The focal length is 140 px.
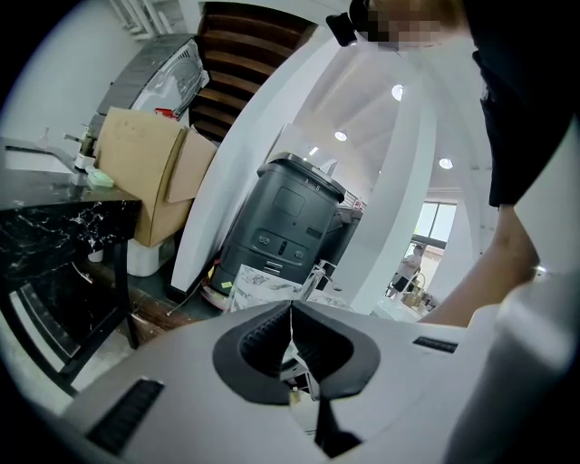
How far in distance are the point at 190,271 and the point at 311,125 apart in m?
5.656

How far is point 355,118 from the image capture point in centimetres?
387.1

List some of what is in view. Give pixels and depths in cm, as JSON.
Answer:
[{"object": "grey machine", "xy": [282, 226], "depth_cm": 74.8}]

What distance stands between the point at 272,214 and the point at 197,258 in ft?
1.570

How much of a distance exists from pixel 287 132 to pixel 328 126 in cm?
403.9

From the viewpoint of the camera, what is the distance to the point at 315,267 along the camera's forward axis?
0.426 meters

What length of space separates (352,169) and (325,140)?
1586 millimetres

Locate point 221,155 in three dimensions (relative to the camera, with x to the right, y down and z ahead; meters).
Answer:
(-0.309, -0.357, 0.541)

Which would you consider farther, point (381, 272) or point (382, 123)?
point (382, 123)

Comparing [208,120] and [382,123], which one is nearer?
[208,120]

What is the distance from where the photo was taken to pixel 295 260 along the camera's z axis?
32.11 inches

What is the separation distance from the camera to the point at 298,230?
30.70 inches

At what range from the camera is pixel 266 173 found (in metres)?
0.733

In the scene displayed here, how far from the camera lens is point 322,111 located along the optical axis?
4028 mm

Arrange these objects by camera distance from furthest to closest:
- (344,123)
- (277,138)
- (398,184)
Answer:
(344,123) > (277,138) > (398,184)

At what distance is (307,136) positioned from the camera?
4429mm

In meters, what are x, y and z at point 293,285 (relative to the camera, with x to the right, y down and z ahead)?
(0.014, 0.185, 0.462)

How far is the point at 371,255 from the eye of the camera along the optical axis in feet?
1.997
